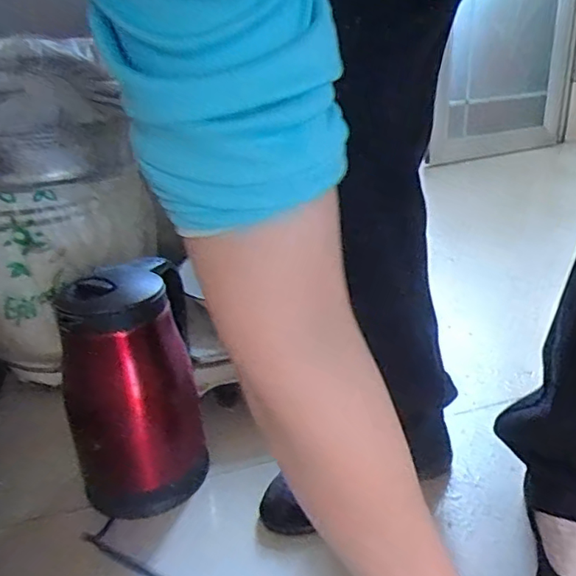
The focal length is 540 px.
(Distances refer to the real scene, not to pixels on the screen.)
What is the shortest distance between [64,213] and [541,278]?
7.862 ft

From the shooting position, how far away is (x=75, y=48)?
59.6cm

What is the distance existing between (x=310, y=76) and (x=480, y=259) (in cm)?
244.6

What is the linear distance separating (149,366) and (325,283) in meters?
0.364

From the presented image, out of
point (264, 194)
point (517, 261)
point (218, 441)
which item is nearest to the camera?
point (264, 194)

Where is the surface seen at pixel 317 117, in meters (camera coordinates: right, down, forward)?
(0.012, -0.071, 0.222)

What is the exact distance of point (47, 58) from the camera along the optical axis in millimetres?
552

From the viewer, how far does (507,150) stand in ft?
8.466

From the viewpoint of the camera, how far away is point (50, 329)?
776 mm

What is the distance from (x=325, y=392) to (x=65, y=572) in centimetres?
46.3

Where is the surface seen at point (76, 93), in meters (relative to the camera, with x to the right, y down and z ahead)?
(-0.249, -0.230, 0.636)

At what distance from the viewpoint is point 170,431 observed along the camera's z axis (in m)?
0.625

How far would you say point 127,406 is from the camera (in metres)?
0.594

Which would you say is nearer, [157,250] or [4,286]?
[4,286]

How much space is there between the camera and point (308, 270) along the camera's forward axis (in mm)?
265

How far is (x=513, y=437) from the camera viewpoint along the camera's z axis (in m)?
0.498

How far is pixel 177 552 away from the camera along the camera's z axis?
588mm

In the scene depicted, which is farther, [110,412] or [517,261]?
[517,261]

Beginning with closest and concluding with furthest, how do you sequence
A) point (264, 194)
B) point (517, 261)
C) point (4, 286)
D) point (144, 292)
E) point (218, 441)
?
point (264, 194), point (144, 292), point (4, 286), point (218, 441), point (517, 261)

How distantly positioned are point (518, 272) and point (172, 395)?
7.616ft

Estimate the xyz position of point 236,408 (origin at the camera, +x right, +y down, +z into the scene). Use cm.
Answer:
(-7.7, 17.9, 81.0)

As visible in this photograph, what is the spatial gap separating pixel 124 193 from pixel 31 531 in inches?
18.08

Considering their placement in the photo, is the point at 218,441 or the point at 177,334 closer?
the point at 177,334
